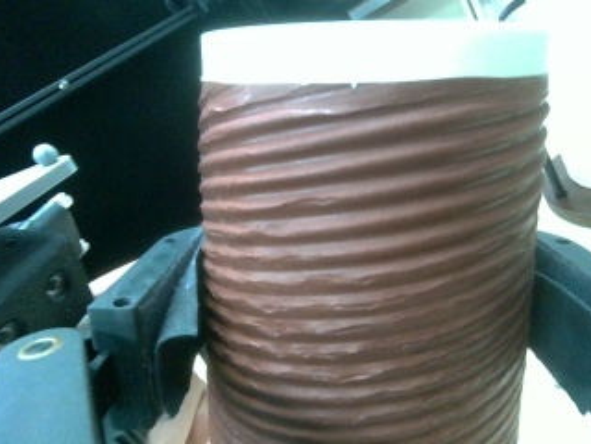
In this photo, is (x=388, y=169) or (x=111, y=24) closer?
(x=388, y=169)

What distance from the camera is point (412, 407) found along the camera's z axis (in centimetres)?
6.4

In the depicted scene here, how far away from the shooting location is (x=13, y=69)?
1.179m

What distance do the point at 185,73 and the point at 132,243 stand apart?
1.943 feet

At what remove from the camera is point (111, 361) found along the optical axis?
0.215 feet

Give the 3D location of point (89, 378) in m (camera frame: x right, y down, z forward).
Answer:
(-0.028, 0.021, 0.057)

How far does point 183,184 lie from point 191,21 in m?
0.534

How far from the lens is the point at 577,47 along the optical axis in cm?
19.5

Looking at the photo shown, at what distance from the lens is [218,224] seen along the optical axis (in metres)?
0.071

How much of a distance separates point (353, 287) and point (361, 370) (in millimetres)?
14

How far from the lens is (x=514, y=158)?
2.46 inches

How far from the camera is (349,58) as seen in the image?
0.055m

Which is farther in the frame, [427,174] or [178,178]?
[178,178]

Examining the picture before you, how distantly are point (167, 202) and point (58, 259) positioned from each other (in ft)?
4.345

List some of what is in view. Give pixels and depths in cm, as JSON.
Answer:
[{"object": "cup", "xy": [366, 241], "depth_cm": 5.9}]

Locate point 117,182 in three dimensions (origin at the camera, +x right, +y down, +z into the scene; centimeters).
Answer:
(-56.5, -12.7, 132.1)

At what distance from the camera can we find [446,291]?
61mm
